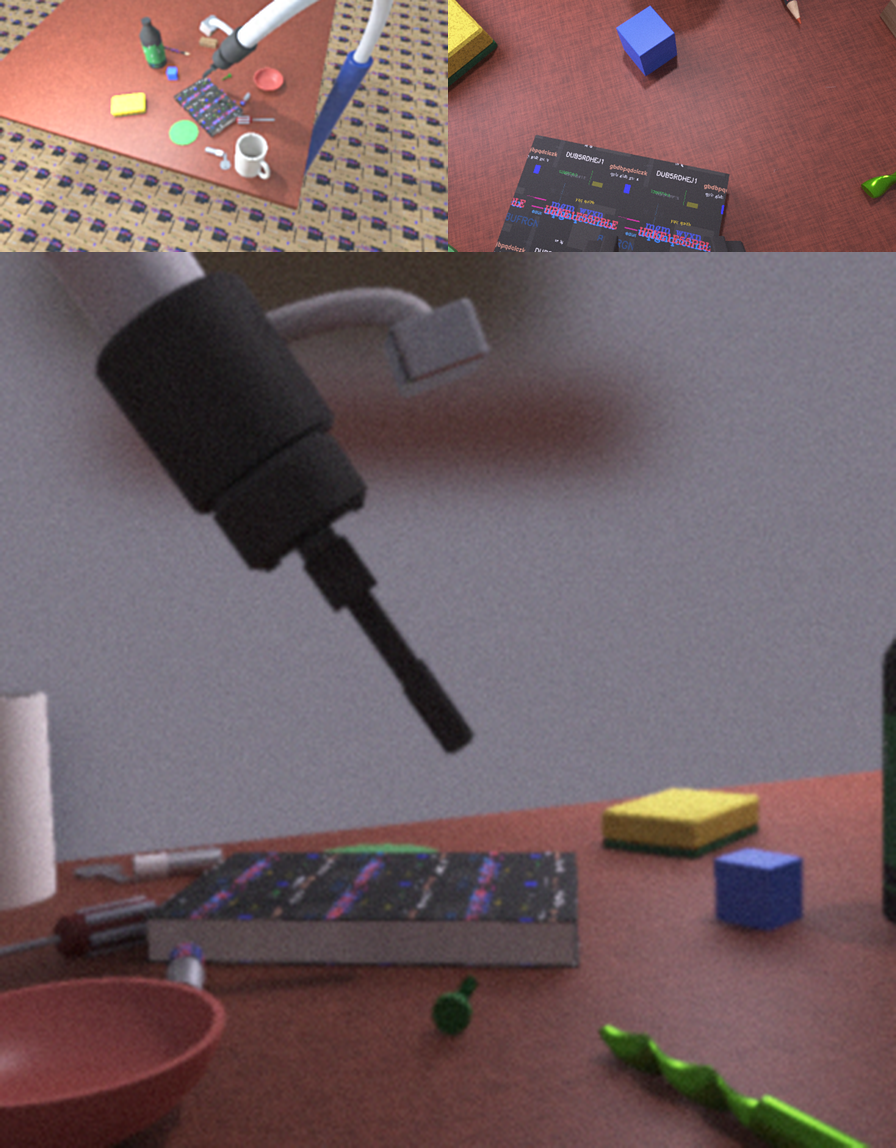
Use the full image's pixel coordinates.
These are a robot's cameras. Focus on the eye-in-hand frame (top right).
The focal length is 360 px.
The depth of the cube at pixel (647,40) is 25.0 cm.
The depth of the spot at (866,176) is 23.8 cm.
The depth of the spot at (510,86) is 28.0 cm.
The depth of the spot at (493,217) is 24.7 cm.
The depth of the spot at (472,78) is 28.4 cm.
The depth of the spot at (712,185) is 22.3 cm.
